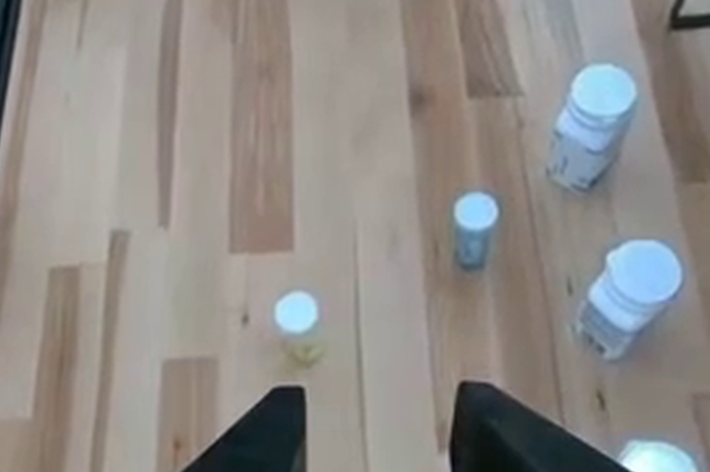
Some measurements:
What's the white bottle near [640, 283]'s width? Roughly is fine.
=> 38 millimeters
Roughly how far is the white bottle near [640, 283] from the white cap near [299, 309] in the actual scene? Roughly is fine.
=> 194 millimeters
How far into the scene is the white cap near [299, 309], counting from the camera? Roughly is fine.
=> 514 millimeters
